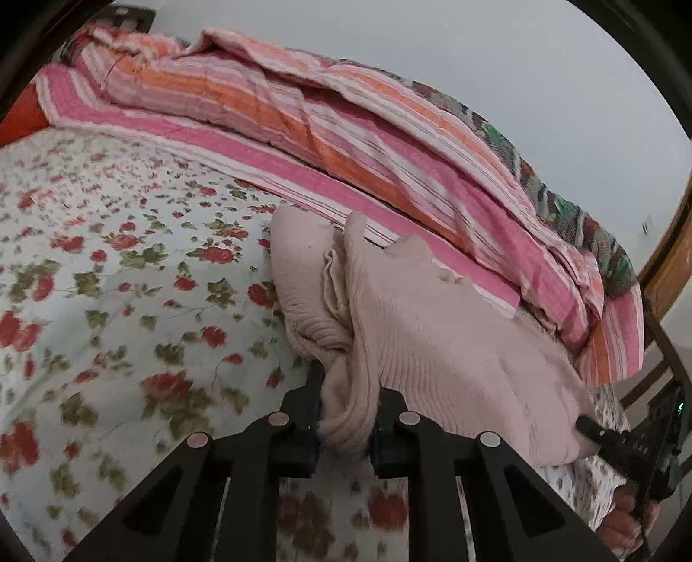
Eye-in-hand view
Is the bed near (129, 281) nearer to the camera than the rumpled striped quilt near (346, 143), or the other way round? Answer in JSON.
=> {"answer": "bed"}
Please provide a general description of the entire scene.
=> A black gripper is holding a pale pink knitted garment above a bed covered with a floral sheet. A bunched fabric with pink, orange and white stripes lies behind the garment, and a hand holding a second black device is visible at the right edge. A plain, light-coloured wall forms the background.
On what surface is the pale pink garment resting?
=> It is resting on a bed covered with a white sheet patterned with red flowers and green leaves.
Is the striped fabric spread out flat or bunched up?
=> Bunched up
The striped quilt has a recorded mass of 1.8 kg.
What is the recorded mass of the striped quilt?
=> The recorded mass of the striped quilt is 1.8 kg.
